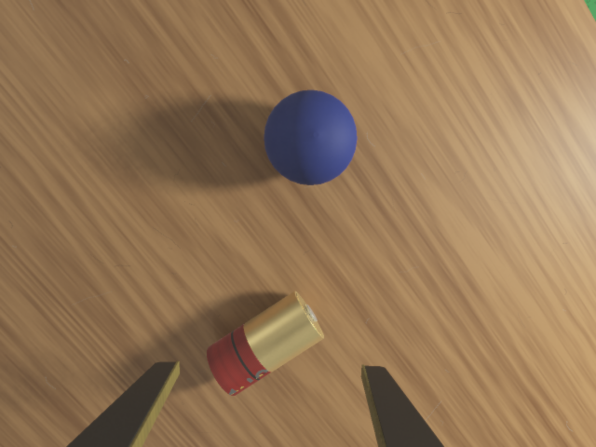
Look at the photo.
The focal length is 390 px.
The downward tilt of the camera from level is 81°.
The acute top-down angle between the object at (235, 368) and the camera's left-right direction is 33°.
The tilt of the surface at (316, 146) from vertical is 78°.
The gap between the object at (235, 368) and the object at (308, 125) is 0.051 metres.
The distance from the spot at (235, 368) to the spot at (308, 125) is 0.109 metres.
